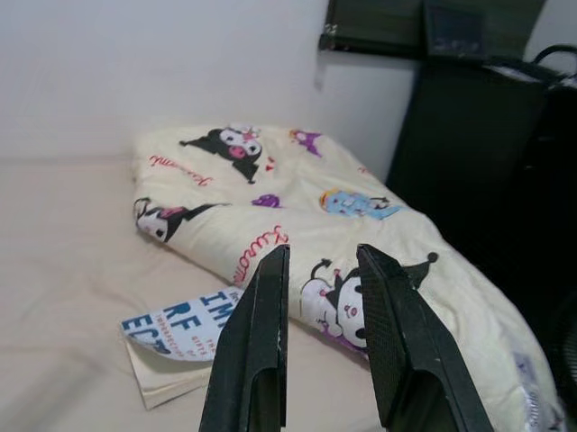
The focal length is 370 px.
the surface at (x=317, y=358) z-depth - 0.554 metres
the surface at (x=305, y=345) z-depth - 0.570 metres
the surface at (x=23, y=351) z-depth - 0.496 metres
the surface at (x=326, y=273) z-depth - 0.576 metres
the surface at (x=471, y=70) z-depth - 1.035 metres
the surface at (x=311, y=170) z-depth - 0.990 metres
